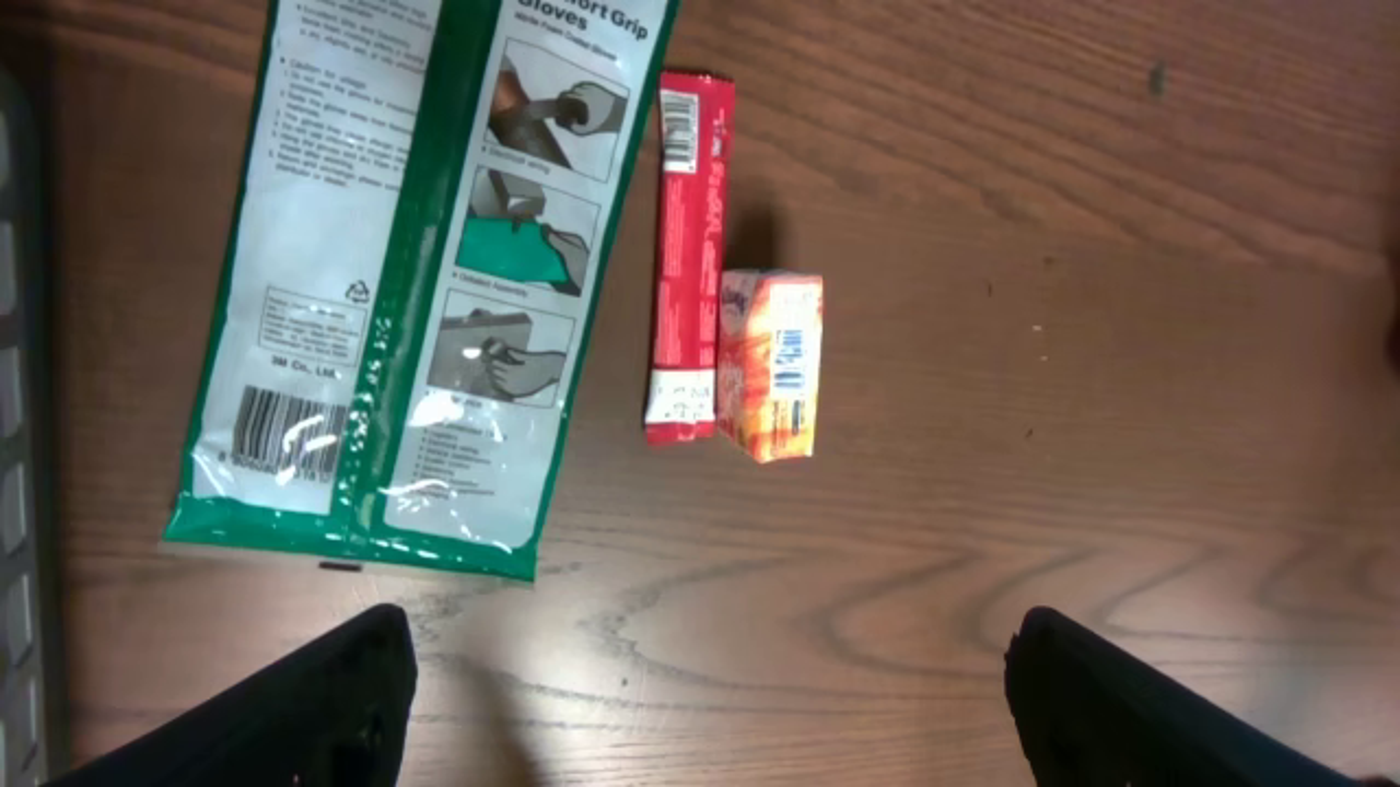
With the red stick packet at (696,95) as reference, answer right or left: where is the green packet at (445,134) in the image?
left
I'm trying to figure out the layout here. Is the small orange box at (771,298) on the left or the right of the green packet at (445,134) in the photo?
right
